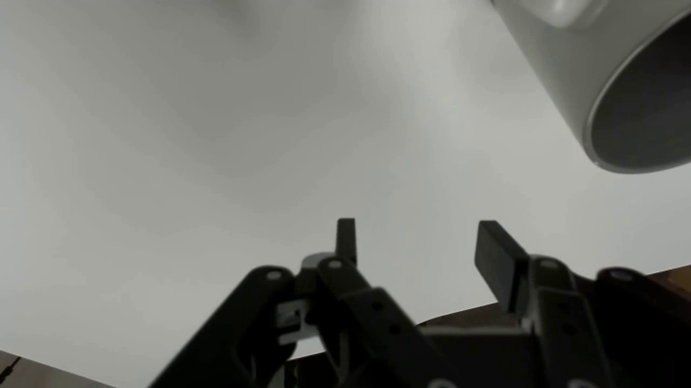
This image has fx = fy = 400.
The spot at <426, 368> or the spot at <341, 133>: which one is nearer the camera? When the spot at <426, 368> and the spot at <341, 133> are compared by distance to the camera, the closer is the spot at <426, 368>.
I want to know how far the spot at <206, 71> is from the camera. The photo places the spot at <206, 71> at a depth of 250 millimeters.
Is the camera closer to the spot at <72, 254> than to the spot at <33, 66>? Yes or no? no
